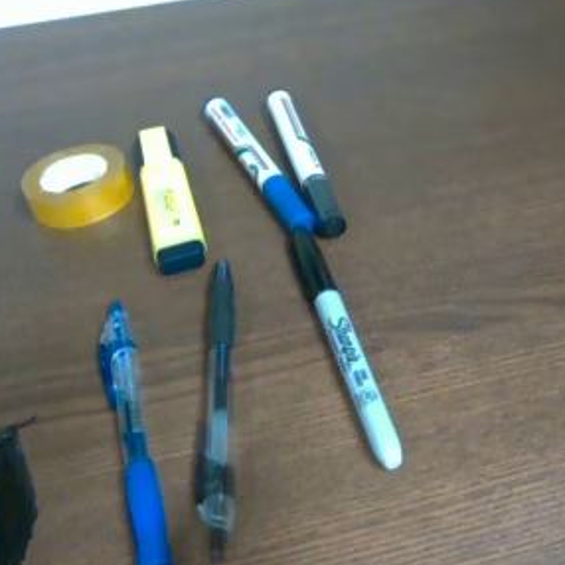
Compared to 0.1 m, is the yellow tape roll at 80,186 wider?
No
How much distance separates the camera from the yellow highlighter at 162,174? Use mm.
359 mm
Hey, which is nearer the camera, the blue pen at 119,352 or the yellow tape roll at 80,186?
The blue pen
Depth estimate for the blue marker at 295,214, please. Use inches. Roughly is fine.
13 in
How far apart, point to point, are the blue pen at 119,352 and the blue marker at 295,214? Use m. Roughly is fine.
0.11 m
